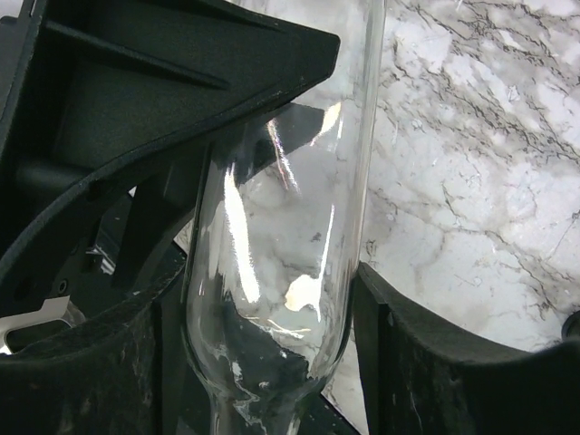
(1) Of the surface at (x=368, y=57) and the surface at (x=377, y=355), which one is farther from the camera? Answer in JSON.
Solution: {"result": "surface at (x=368, y=57)"}
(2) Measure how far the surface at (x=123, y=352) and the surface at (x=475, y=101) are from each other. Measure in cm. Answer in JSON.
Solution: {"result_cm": 29.1}
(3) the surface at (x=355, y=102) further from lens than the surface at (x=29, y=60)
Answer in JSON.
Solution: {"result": true}
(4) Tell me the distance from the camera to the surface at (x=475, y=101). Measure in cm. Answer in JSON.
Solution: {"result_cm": 28.7}
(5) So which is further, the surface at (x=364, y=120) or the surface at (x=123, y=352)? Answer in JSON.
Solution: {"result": "surface at (x=364, y=120)"}
